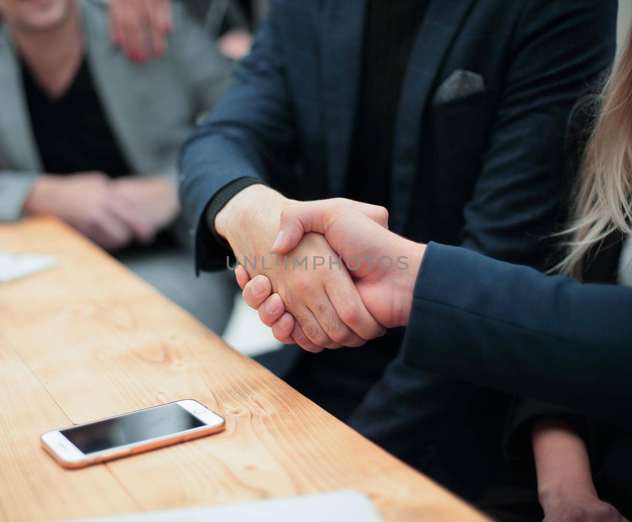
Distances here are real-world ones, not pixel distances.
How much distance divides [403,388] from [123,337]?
0.39 m

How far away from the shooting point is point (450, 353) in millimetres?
557

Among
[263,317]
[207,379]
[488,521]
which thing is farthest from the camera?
[263,317]

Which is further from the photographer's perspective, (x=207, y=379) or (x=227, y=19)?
(x=227, y=19)

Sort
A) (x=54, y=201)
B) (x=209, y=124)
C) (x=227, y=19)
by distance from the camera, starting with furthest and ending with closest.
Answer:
(x=227, y=19) → (x=54, y=201) → (x=209, y=124)

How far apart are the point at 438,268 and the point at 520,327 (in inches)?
3.5

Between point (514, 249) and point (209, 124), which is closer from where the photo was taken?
point (514, 249)

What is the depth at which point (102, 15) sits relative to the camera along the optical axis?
59.9 inches

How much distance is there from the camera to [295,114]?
1073mm

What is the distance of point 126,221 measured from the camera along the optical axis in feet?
4.70

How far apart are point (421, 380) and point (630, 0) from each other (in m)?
0.61

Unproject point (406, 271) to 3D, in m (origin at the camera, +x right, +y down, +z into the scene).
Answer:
(0.09, 0.01, 0.62)

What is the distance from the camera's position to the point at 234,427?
0.51 metres

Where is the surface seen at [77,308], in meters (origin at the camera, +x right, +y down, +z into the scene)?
(-0.32, 0.06, 0.80)

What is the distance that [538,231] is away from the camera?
0.80 meters

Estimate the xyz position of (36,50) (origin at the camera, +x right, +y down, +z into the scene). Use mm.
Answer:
(-712, -536, 1512)

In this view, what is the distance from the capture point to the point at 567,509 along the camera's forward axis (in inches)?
24.2

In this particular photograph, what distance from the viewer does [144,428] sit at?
50 centimetres

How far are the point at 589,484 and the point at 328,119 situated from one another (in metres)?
0.66

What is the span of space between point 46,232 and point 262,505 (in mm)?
947

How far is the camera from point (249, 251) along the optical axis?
2.50 ft

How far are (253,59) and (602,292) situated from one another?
0.81m

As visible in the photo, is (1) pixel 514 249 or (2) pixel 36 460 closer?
(2) pixel 36 460
